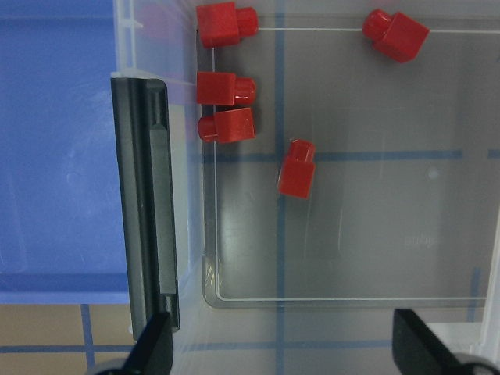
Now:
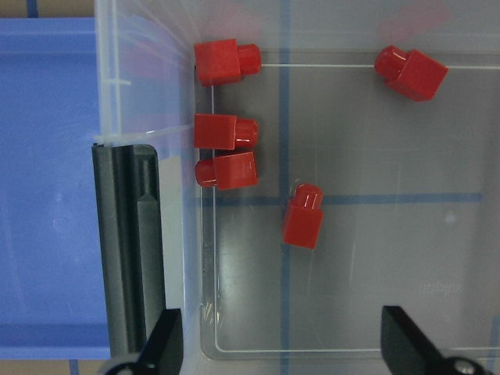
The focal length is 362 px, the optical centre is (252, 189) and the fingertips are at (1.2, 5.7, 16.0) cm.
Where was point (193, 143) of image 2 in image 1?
[195, 99]
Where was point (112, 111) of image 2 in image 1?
[128, 49]
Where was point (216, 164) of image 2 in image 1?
[217, 119]
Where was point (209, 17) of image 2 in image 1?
out of view
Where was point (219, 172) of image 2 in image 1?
[220, 126]
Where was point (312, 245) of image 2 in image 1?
[306, 195]
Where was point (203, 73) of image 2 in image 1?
[204, 34]
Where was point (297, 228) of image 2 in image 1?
[291, 179]
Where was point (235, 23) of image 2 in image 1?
out of view
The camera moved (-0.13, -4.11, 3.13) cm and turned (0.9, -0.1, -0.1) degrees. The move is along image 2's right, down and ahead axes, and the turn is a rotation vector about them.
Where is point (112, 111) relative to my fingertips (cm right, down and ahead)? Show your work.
Match in image 1: (128, 49)
Lens distortion: small
With the camera's turn undone = (128, 49) rotated by (-0.9, 0.1, 0.1) degrees = (130, 55)
Parallax in y = 55 − 111 = -56 px
Pixels from centre = 55 − 189 = -134 px
Depth = (focal length × move down − pixels from centre × move ahead) / parallax = (362 × (-4.11) − (-134) × 3.13) / (-56) = (-1487.82 − (-419.42)) / (-56) = -1068.4 / (-56) = 19.1 cm
Right of the camera = (x − centre x) × depth / focal length = (112 − 252) × 19.1 / 362 = -7.4 cm
Down from the camera = (y − centre y) × depth / focal length = (111 − 189) × 19.1 / 362 = -4.1 cm
From the fingertips = (right, down, depth) − fingertips = (-7.4, -4.1, 19.1) − (1.2, 5.7, 16.0) = (-8.6, -9.8, 3.1) cm
Would the fingertips close on that exact spot? no
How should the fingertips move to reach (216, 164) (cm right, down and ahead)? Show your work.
Match in image 1: (217, 119)
Lens distortion: small
With the camera's turn undone = (217, 119) rotated by (-0.9, 0.1, 0.1) degrees = (218, 125)
Parallax in y = 125 − 164 = -39 px
Pixels from centre = 125 − 189 = -64 px
Depth = (focal length × move down − pixels from centre × move ahead) / parallax = (362 × (-4.11) − (-64) × 3.13) / (-39) = (-1487.82 − (-200.32)) / (-39) = -1287.5 / (-39) = 33.0 cm
Right of the camera = (x − centre x) × depth / focal length = (216 − 252) × 33.0 / 362 = -3.3 cm
Down from the camera = (y − centre y) × depth / focal length = (164 − 189) × 33.0 / 362 = -2.3 cm
From the fingertips = (right, down, depth) − fingertips = (-3.3, -2.3, 33.0) − (1.2, 5.7, 16.0) = (-4.5, -8.0, 17.0) cm
Would the fingertips close on that exact spot? no
